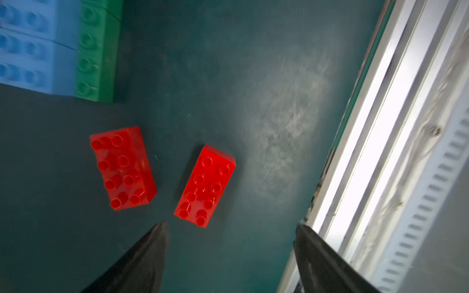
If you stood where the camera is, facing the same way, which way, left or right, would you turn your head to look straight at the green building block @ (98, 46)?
Left.

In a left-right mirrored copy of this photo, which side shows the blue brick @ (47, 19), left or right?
Right.

